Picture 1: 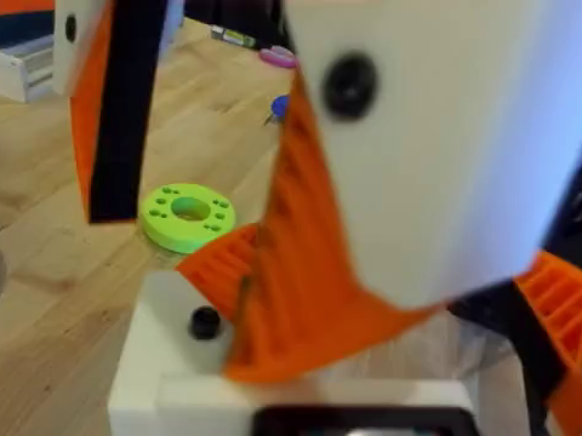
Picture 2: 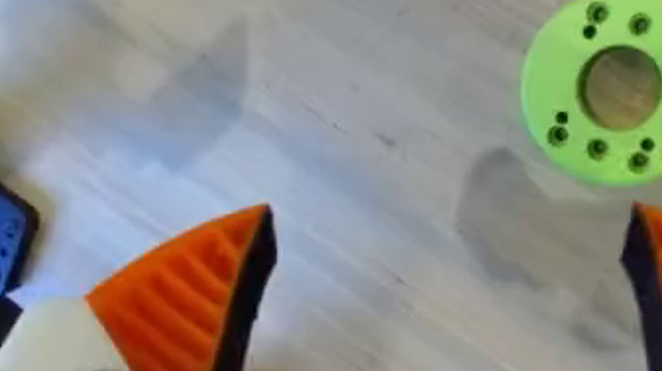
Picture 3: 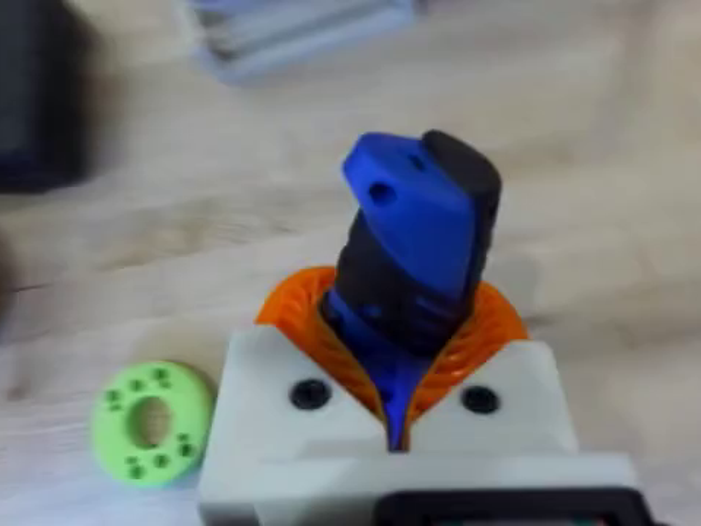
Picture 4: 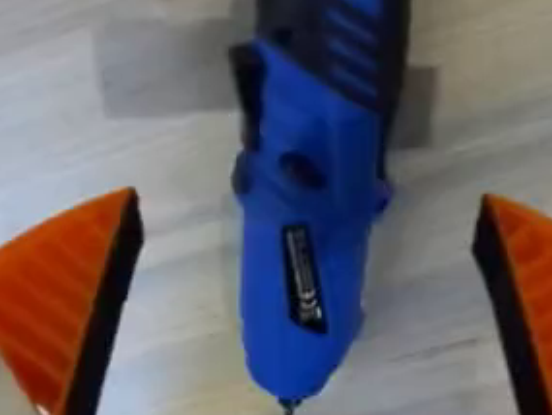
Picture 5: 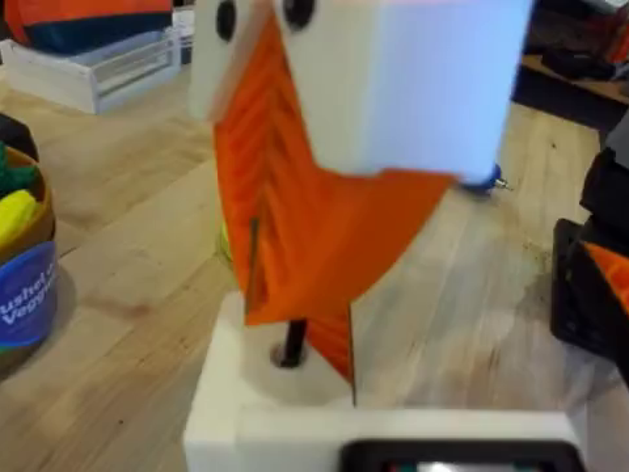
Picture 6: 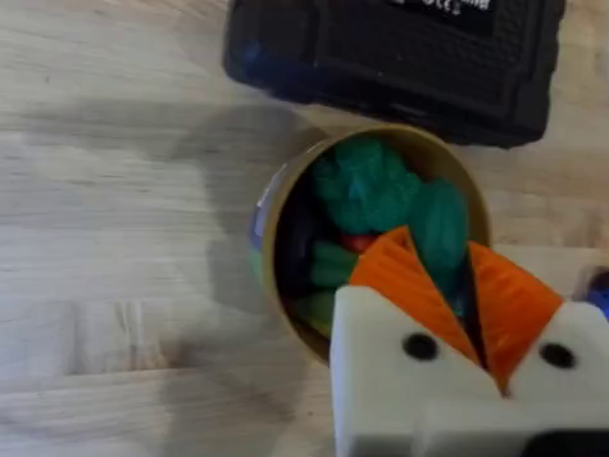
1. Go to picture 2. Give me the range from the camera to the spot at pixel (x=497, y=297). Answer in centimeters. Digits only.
36.8
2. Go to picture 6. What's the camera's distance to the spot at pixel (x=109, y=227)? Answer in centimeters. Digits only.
29.7
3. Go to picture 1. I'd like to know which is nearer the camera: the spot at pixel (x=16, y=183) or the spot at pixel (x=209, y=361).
spot at pixel (x=209, y=361)
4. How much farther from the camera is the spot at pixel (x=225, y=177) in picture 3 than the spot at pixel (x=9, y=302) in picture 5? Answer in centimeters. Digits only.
19.7
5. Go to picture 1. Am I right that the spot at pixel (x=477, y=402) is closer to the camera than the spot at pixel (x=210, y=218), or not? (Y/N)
Y
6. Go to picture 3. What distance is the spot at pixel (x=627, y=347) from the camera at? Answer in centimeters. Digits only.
38.4
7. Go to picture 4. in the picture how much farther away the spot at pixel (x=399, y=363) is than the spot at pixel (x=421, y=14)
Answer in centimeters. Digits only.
9.7
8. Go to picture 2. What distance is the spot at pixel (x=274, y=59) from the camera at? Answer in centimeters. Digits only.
40.1
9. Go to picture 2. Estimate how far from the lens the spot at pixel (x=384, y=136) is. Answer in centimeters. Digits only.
38.1
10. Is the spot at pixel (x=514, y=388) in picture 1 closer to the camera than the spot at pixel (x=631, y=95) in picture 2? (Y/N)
N
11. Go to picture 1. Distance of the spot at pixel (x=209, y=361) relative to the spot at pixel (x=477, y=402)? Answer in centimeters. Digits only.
31.3
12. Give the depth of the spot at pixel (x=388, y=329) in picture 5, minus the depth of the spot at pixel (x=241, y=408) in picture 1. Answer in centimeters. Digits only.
29.0
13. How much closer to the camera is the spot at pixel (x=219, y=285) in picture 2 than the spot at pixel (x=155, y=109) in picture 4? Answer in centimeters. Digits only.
10.4
